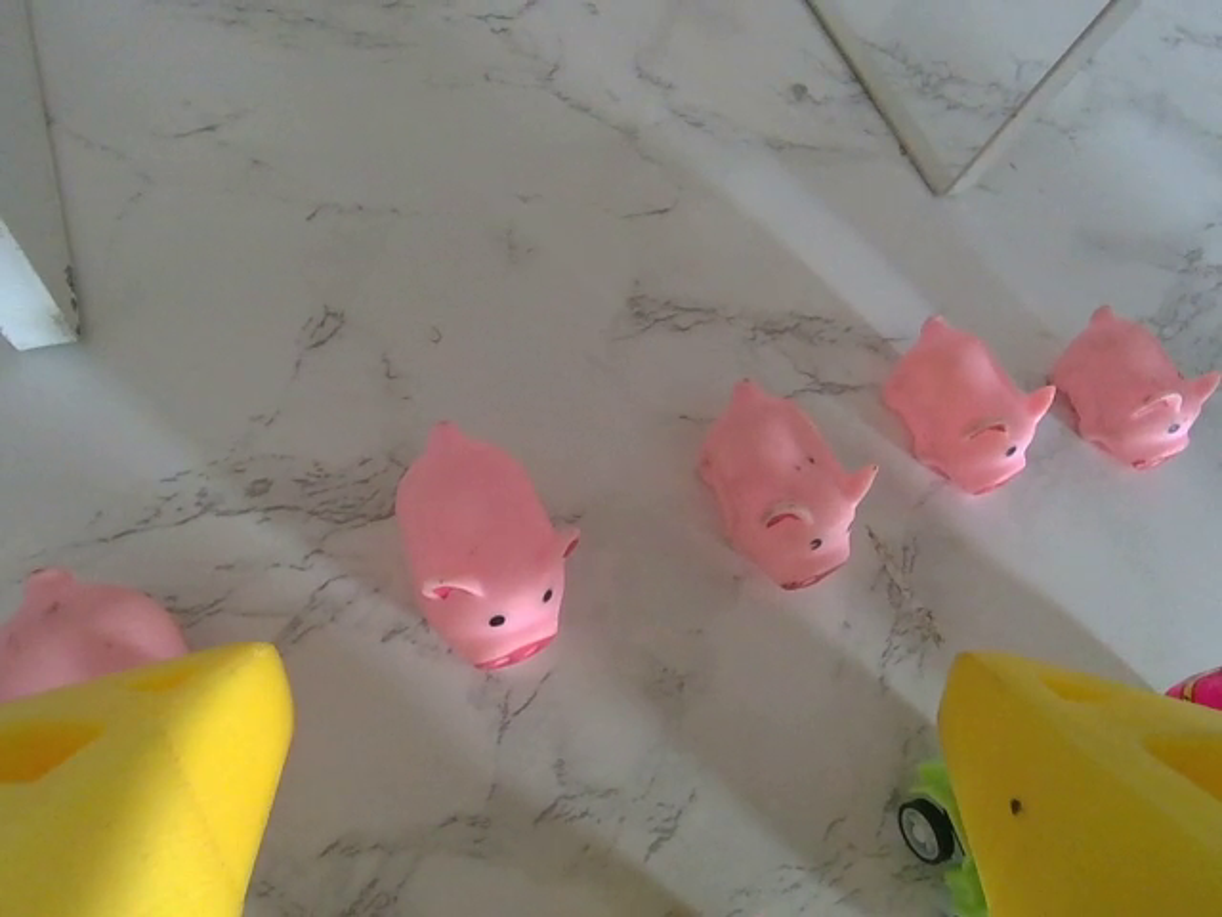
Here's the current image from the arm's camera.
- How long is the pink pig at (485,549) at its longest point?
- Best guess, 1.8 in.
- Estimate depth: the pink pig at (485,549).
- The depth is 5.7 in.
